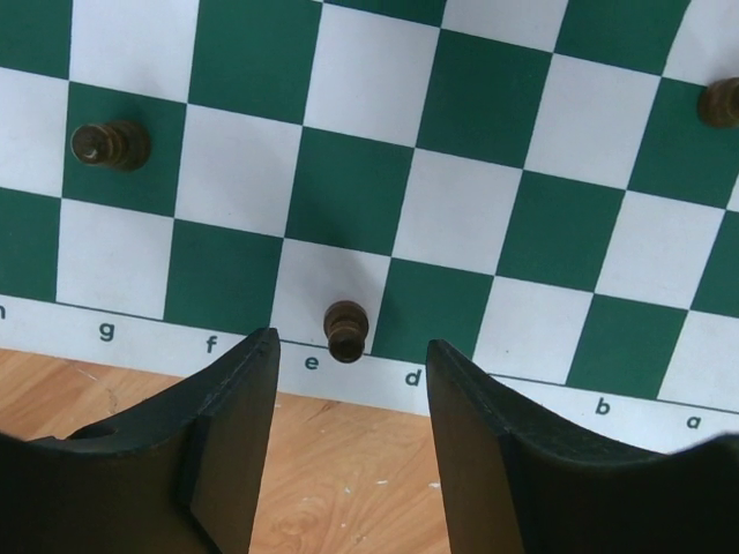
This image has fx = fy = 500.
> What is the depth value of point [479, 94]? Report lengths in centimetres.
16.2 centimetres
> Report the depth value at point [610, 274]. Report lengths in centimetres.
18.0 centimetres
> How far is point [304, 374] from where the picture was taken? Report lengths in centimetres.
18.1 centimetres
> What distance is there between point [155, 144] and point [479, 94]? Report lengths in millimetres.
106 millimetres
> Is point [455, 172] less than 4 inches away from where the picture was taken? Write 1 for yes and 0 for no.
0
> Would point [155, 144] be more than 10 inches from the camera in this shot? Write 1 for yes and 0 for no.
0
